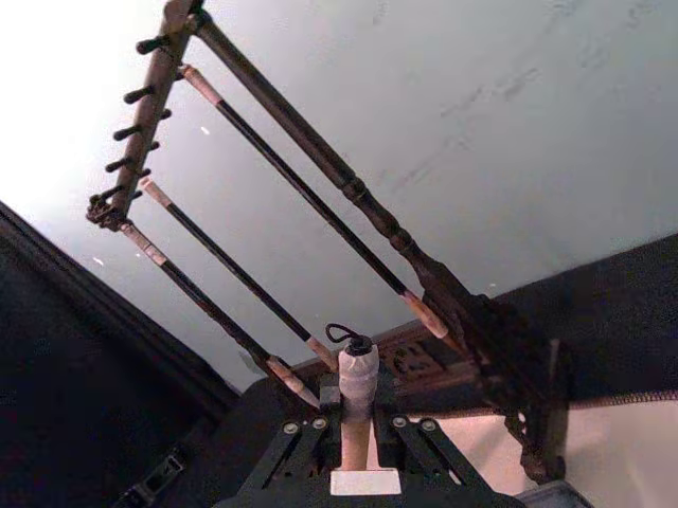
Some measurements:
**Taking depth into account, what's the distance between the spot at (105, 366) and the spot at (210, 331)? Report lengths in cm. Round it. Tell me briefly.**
Roughly 28 cm in a straight line.

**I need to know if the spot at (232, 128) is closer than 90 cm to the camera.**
Yep.

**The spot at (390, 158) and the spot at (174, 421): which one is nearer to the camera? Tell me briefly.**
The spot at (390, 158) is closer to the camera.

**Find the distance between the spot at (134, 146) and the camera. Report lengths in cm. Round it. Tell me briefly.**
31 cm, roughly.

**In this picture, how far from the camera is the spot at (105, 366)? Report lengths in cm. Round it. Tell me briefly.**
96 cm or so.

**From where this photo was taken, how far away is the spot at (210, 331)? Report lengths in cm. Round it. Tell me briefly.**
It's roughly 92 cm from the lens.

